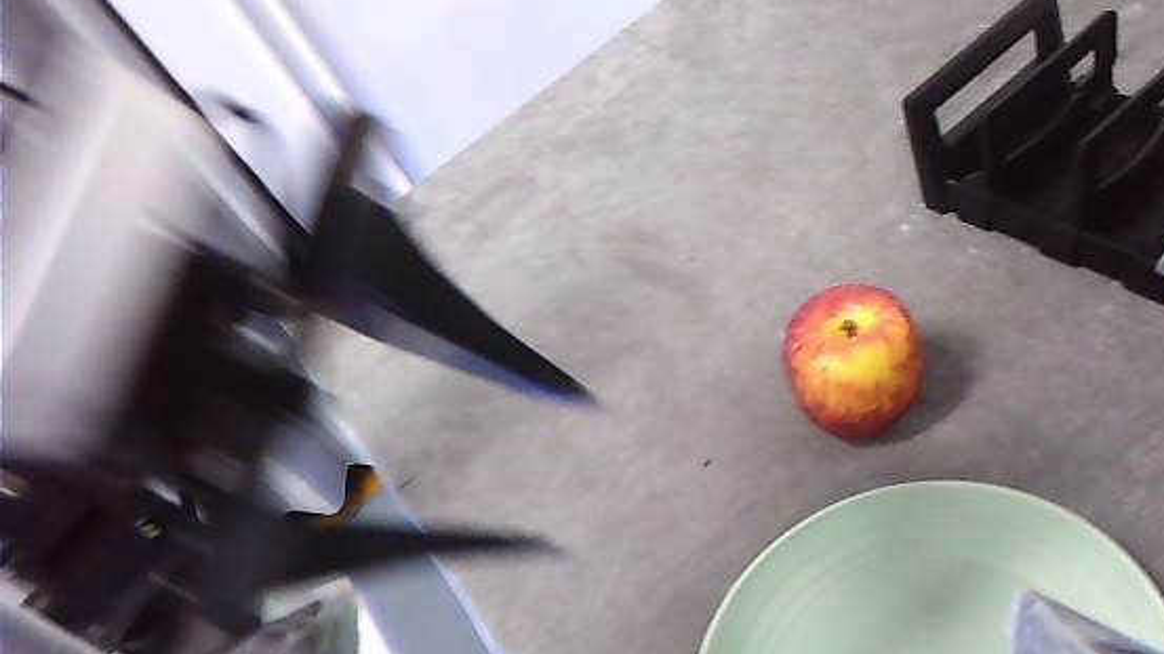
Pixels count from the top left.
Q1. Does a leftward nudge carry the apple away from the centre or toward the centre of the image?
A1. toward the centre

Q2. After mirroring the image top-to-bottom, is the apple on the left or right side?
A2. right

